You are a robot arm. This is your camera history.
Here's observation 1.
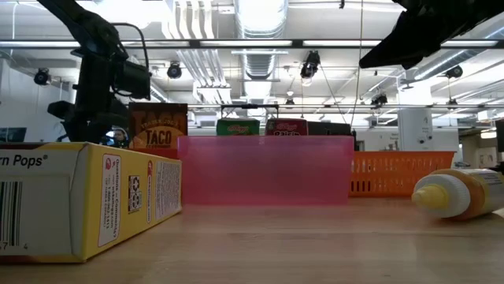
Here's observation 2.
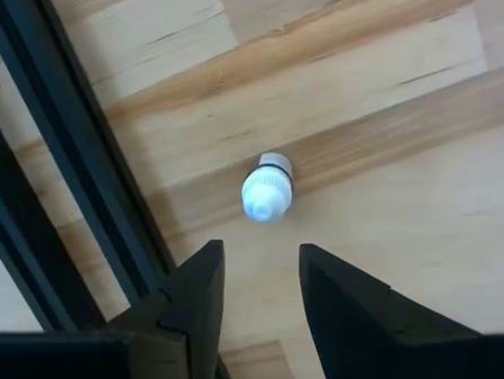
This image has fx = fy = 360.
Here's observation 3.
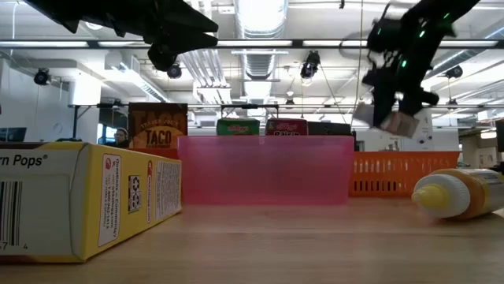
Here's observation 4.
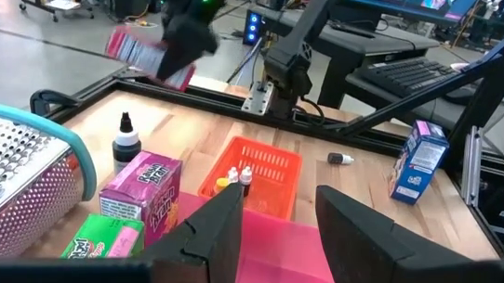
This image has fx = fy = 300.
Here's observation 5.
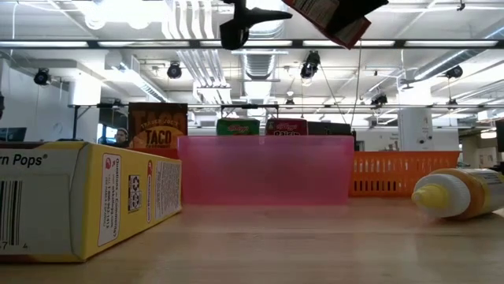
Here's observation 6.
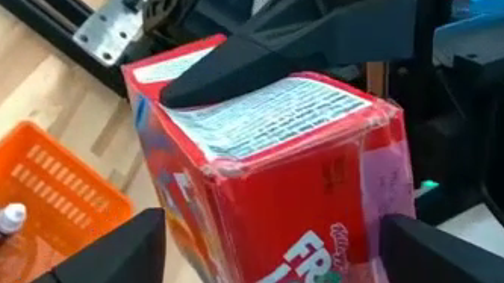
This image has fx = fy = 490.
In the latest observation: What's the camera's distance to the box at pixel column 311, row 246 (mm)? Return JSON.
{"answer_mm": 99}
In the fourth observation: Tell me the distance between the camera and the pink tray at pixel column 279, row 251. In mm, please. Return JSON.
{"answer_mm": 348}
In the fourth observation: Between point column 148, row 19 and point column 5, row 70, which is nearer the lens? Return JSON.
{"answer": "point column 5, row 70"}
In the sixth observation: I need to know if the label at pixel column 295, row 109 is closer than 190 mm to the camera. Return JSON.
{"answer": true}
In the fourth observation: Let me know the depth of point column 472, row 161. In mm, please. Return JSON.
{"answer_mm": 563}
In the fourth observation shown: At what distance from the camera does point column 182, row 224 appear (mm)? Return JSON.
{"answer_mm": 74}
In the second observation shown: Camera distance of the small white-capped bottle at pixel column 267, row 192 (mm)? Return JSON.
{"answer_mm": 122}
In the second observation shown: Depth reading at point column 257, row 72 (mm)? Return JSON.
{"answer_mm": 147}
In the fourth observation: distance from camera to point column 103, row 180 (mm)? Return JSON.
{"answer_mm": 422}
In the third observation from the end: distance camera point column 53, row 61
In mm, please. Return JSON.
{"answer_mm": 2779}
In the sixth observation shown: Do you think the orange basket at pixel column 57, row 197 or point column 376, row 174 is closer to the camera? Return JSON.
{"answer": "point column 376, row 174"}
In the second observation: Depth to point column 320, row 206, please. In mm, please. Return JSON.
{"answer_mm": 161}
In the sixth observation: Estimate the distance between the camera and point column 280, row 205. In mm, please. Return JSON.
{"answer_mm": 94}
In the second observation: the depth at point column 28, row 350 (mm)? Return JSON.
{"answer_mm": 34}
